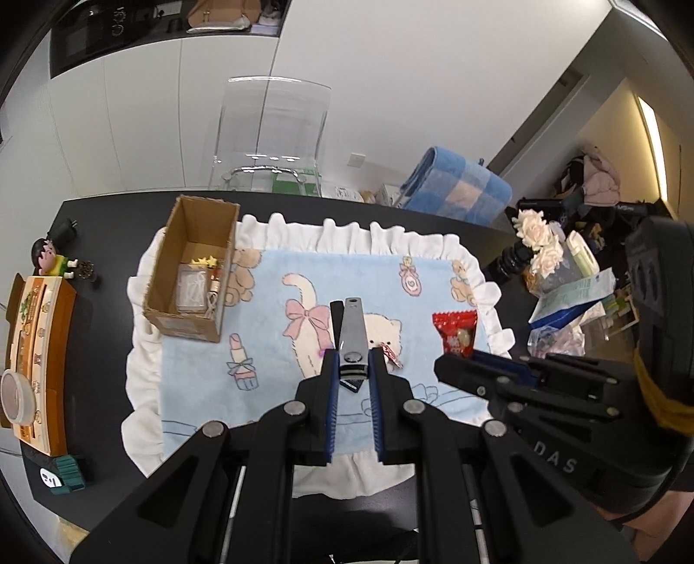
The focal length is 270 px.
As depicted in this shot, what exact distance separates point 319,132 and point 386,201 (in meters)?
0.663

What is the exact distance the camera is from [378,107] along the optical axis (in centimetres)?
110.0

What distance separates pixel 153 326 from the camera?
35.0 centimetres

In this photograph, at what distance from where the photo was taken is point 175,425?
12.06 inches

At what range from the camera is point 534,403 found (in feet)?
0.288

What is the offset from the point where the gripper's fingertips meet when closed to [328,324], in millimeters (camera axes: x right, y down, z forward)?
(-45, 35, 361)

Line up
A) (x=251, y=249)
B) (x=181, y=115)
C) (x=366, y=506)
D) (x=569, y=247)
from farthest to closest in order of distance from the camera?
1. (x=181, y=115)
2. (x=569, y=247)
3. (x=251, y=249)
4. (x=366, y=506)

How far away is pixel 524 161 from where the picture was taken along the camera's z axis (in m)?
2.307

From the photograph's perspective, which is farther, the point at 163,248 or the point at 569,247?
the point at 569,247

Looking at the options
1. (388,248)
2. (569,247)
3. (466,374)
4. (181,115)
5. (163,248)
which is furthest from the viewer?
(181,115)

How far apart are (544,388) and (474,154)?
1739 mm

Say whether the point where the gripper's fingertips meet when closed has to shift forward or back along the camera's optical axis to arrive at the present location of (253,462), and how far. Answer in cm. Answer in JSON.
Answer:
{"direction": "back", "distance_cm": 7.7}

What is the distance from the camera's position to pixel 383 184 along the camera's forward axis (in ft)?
5.265

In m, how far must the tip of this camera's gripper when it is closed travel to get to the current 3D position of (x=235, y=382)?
0.335

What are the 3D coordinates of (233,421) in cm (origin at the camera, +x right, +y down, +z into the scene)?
(-18.8, 21.0, 35.0)

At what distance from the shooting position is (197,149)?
1085mm

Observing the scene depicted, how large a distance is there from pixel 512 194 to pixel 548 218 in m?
0.537

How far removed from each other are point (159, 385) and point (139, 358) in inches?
2.29

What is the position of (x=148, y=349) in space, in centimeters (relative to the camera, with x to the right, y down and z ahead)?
(-33.8, 10.2, 33.6)

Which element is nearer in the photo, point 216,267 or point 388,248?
point 216,267

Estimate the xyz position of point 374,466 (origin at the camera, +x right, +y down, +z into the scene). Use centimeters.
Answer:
(3.8, 31.2, 38.6)

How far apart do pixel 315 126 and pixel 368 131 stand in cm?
34.3

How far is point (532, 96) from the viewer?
98.9 cm

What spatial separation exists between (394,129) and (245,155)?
78.3 cm

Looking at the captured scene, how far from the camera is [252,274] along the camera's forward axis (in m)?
0.479

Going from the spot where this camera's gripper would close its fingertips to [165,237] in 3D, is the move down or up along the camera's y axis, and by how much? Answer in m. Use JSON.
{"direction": "up", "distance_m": 0.107}

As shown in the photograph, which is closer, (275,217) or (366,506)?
(366,506)
